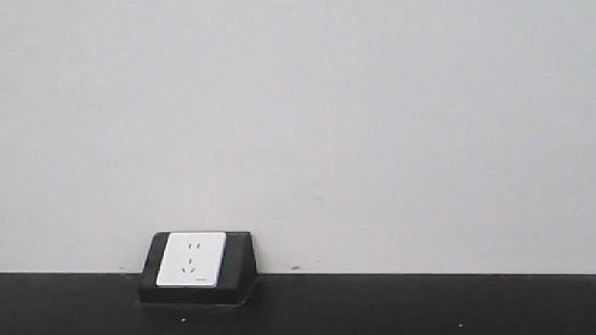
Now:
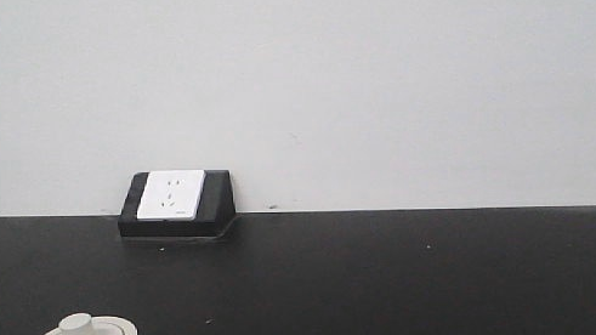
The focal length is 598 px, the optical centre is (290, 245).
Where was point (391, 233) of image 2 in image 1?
[420, 304]
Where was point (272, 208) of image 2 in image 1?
[295, 269]
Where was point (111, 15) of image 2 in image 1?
[128, 78]
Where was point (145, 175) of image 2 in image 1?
[165, 236]
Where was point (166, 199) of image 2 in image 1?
[187, 265]
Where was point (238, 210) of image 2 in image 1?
[259, 271]
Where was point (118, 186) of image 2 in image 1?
[137, 242]
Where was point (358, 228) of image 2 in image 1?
[385, 297]
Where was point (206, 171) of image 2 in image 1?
[228, 233]
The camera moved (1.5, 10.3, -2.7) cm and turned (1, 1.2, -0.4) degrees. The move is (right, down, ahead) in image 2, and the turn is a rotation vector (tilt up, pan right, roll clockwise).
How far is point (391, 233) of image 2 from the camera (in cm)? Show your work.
Match in image 1: (420, 304)
Lens distortion: small
Without the rotation = (420, 304) rotated by (-1, -1.2, 0.4) degrees = (407, 315)
Parallax in y = 315 - 233 = 82 px
Pixels from centre = 315 - 245 = 70 px
Depth = (focal length · move down - pixels from centre · move ahead) / parallax = (598 · 10.3 - 70 · (-2.7)) / 82 = (6159.4 - (-189)) / 82 = 6348.4 / 82 = 77.4 cm
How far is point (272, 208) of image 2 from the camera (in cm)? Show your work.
Match in image 1: (295, 269)
Lens distortion: small
Without the rotation = (295, 269) rotated by (-1, -1.2, 0.4) degrees = (282, 279)
Parallax in y = 279 - 208 = 71 px
Pixels from centre = 279 - 245 = 34 px
Depth = (focal length · move down - pixels from centre · move ahead) / parallax = (598 · 10.3 - 34 · (-2.7)) / 71 = (6159.4 - (-91.8)) / 71 = 6251.2 / 71 = 88.0 cm
